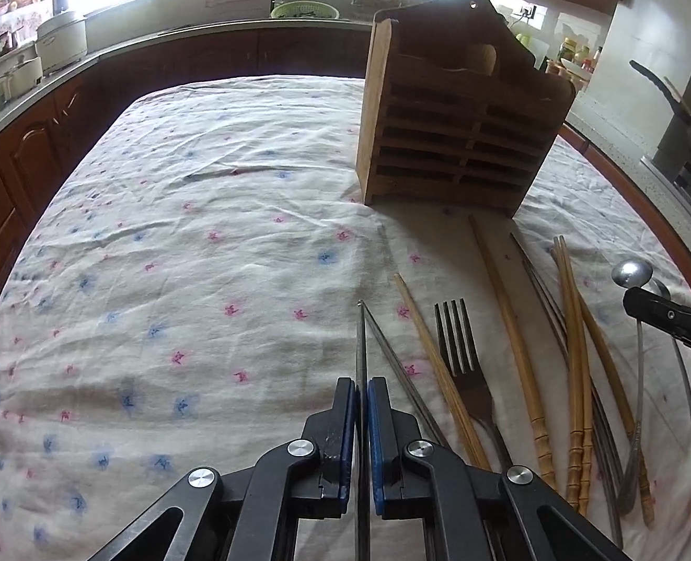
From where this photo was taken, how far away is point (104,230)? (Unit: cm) 19.7
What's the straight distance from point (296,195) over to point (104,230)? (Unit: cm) 15.7
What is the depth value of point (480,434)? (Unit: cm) 13.5
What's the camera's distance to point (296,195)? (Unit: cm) 23.6
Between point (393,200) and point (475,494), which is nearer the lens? point (475,494)
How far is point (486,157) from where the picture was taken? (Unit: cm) 21.3
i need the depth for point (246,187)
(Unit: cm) 23.9
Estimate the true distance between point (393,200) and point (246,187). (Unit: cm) 11.5
